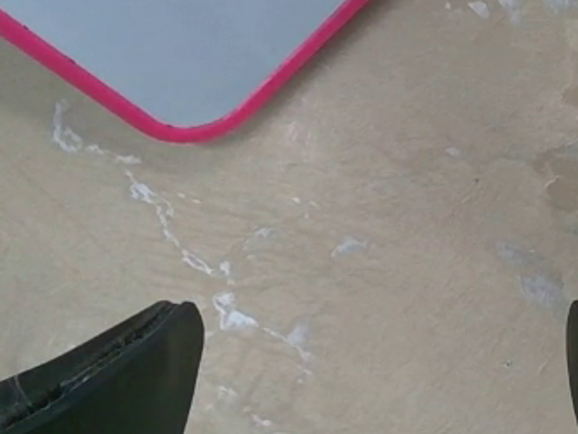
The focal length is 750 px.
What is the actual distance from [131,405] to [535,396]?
0.642 feet

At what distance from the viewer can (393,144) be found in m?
0.27

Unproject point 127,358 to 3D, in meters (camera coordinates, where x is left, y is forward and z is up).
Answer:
(0.023, 0.116, -0.021)

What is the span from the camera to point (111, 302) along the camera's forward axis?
283 mm

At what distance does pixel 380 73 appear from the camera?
0.27m

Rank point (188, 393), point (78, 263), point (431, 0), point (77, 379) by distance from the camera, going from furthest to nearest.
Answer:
point (78, 263) > point (431, 0) > point (188, 393) > point (77, 379)

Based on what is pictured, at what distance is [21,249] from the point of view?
28.5cm

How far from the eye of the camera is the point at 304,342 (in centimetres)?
27.8

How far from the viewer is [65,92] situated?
27.8cm

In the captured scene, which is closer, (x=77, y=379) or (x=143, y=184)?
(x=77, y=379)

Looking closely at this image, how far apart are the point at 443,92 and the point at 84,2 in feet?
0.41

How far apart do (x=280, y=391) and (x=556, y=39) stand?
16.4 cm

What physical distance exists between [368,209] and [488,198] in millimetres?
44

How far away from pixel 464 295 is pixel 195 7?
137 mm

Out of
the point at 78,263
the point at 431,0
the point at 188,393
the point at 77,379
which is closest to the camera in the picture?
the point at 77,379

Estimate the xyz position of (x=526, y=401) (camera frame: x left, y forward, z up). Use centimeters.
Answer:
(-8.9, 27.1, -7.0)

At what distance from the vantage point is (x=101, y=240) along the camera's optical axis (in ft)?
0.92

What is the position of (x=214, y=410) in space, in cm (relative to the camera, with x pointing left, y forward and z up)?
(2.6, 28.3, -7.0)

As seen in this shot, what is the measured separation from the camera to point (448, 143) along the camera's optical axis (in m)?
0.27

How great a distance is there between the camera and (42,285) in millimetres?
285

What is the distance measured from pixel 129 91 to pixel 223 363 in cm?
10.7

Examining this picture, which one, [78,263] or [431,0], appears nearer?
[431,0]
